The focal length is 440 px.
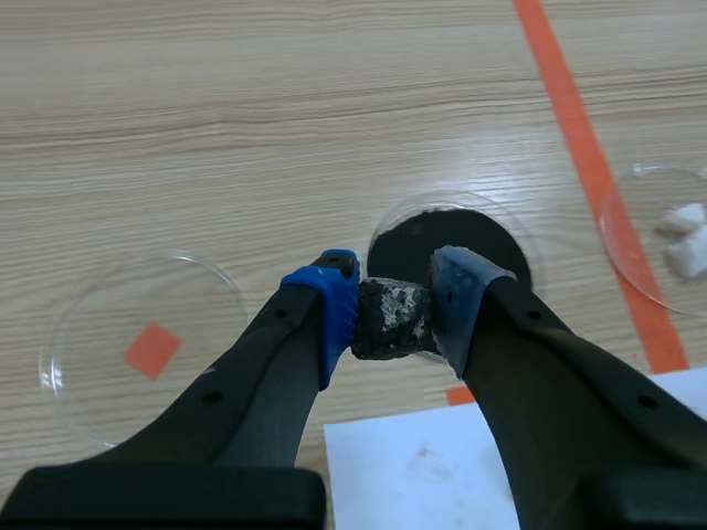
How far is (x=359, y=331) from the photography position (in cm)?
13.7

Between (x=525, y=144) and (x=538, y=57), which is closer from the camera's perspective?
(x=525, y=144)

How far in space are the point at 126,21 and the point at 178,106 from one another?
83mm

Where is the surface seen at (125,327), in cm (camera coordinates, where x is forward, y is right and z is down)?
(20.7, -11.1, 2.6)

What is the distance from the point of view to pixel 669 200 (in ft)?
0.808

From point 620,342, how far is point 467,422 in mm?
89

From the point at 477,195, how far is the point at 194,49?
0.201 meters

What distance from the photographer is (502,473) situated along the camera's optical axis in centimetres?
19.0

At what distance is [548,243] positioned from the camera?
0.233 metres

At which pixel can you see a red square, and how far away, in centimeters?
(133, 352), 20.3 centimeters

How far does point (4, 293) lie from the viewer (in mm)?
211

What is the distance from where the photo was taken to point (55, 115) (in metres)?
0.253

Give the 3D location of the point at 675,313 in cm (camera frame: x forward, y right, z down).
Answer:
(22.1, 16.4, 2.1)

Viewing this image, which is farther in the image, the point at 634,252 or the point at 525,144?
the point at 525,144

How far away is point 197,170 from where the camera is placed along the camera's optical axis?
0.242m

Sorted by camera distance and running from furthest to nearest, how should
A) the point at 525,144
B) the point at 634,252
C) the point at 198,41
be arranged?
the point at 198,41
the point at 525,144
the point at 634,252

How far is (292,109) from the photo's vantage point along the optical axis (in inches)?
10.25

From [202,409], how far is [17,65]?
0.306 metres
